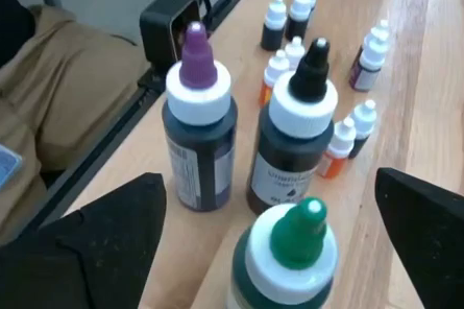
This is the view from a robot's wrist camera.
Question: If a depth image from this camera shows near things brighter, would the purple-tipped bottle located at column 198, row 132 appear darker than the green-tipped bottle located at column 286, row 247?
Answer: Yes

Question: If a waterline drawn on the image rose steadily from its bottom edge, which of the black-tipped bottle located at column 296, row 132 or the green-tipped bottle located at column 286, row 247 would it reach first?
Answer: The green-tipped bottle

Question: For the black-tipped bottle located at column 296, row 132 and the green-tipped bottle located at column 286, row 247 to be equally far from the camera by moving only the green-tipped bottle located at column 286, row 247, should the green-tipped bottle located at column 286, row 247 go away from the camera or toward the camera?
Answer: Away from the camera

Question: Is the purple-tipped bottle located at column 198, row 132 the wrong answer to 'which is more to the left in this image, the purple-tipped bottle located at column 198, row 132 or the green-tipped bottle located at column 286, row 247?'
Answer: No

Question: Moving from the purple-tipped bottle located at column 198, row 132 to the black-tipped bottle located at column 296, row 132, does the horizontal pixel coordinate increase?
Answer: Yes

